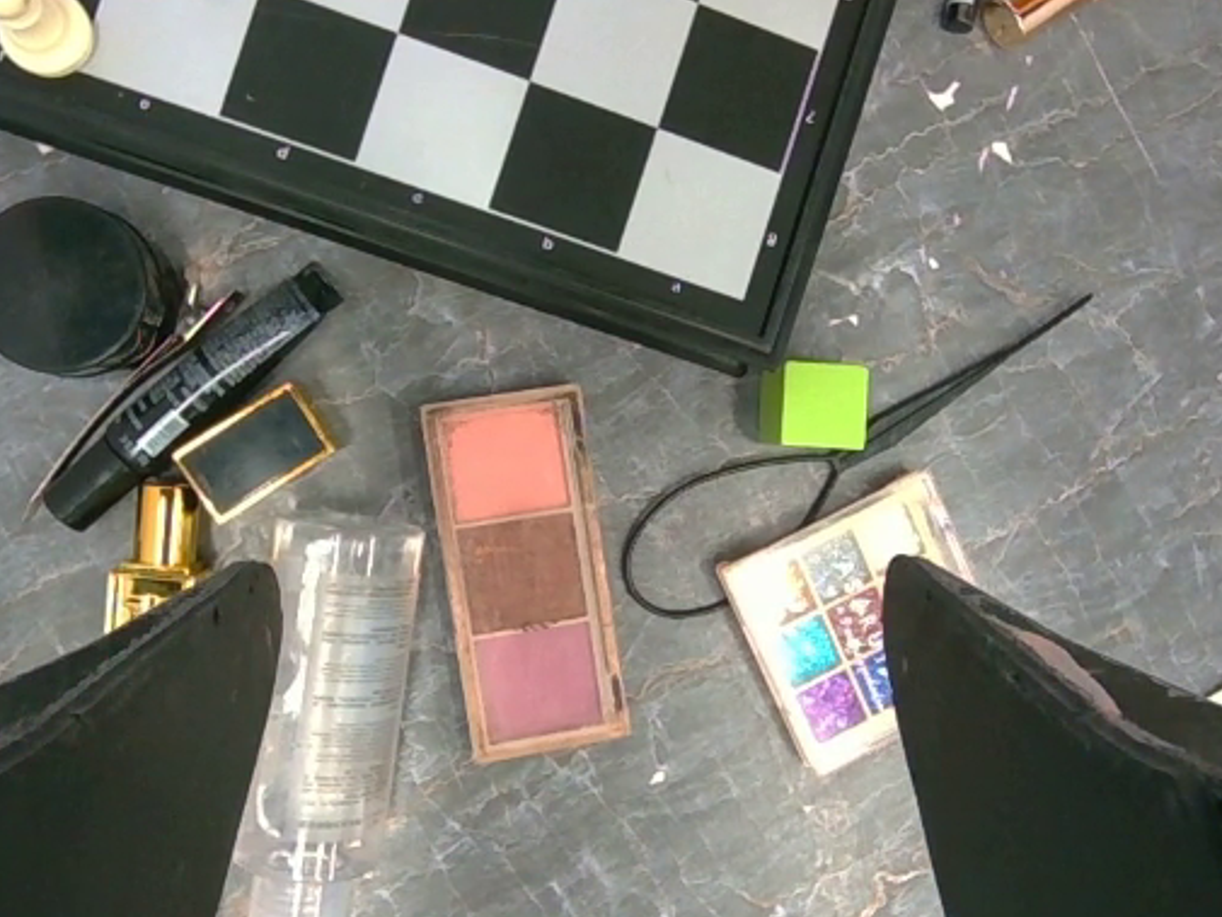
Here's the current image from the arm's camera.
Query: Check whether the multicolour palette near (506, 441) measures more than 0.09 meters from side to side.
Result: No.
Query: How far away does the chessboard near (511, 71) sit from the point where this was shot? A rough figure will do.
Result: 27 centimeters.
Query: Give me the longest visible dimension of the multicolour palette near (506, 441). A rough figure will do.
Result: 11 centimeters.
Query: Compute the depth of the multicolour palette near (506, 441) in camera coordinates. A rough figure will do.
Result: 31 centimeters.
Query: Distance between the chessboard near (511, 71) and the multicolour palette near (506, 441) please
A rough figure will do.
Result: 10 centimeters.
